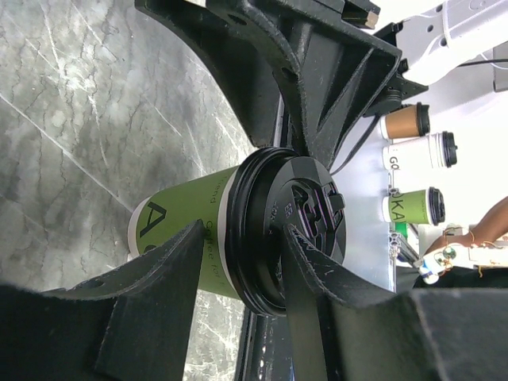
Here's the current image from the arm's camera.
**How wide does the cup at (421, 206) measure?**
7.1 centimeters

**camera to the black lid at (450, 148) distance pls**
70.2 centimeters

